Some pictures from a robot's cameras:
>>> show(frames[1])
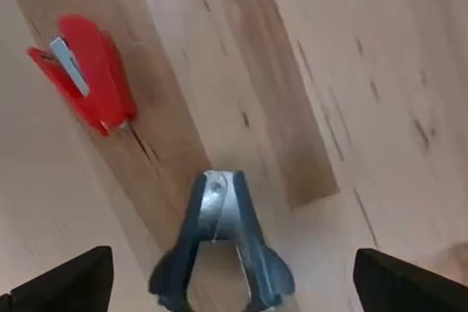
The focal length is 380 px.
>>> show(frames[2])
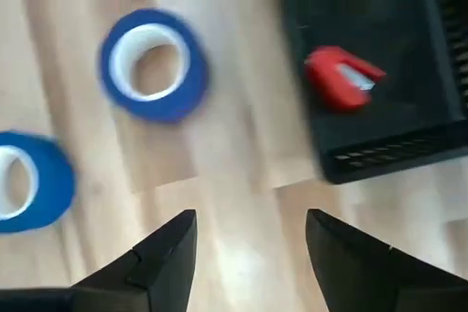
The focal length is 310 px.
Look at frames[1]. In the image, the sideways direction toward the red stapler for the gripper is left.
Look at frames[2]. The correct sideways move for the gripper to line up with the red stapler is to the right.
